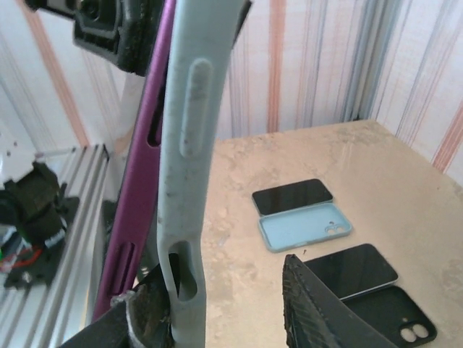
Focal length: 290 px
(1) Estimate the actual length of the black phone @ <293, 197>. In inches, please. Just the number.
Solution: 5.8
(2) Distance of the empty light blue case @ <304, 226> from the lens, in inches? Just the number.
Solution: 19.5
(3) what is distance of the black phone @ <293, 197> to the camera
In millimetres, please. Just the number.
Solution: 549
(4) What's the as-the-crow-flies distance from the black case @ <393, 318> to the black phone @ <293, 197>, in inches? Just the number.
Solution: 9.8
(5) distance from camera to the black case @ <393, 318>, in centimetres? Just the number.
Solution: 36.7
